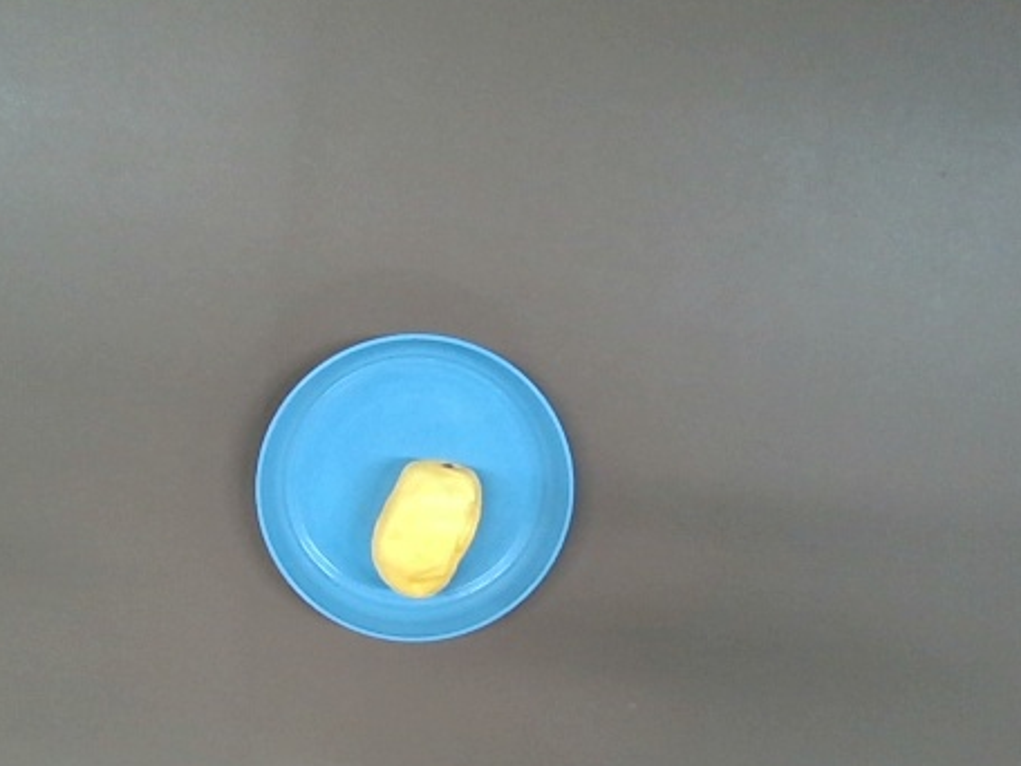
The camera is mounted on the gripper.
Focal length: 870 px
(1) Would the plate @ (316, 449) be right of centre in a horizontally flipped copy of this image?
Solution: Yes.
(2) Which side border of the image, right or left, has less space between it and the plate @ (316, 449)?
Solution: Left.
